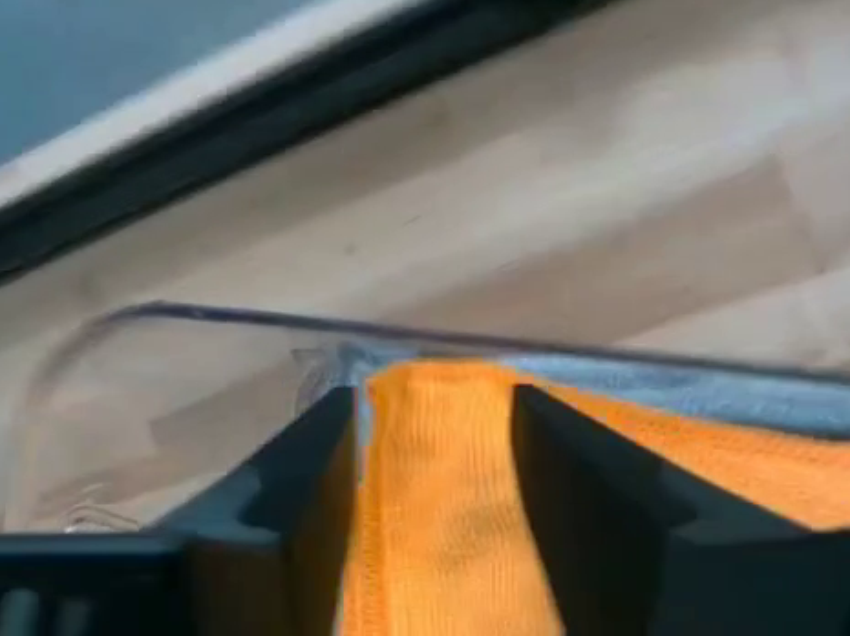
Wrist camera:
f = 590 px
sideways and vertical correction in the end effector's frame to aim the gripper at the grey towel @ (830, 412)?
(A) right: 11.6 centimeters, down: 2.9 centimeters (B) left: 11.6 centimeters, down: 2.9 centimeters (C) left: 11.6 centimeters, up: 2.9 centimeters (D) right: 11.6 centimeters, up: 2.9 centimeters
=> (A) right: 11.6 centimeters, down: 2.9 centimeters
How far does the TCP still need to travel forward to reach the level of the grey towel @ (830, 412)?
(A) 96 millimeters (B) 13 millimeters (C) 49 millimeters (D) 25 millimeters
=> (C) 49 millimeters
